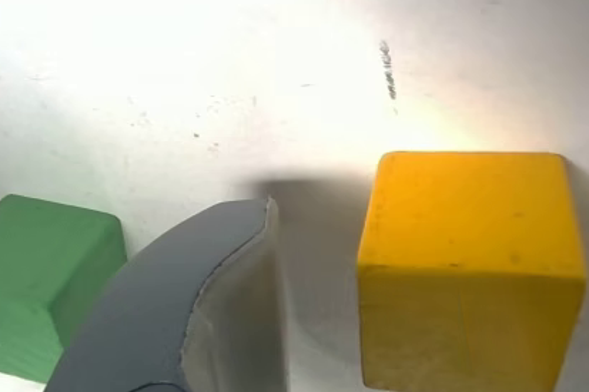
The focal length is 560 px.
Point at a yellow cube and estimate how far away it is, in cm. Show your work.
Pixel: (472, 268)
Edge pixels: (358, 280), (585, 280)
Size in pixels = 585 - 358 = 227 px
Actual size ~ 3.9 cm
Depth = focal length * actual size / size in pixels = 560 * 3.9 / 227 = 9.6 cm
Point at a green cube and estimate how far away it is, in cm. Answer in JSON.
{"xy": [13, 290], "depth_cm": 14.9}
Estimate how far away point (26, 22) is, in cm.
13.6
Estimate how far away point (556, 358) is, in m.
0.105
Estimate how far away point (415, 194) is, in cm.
11.8
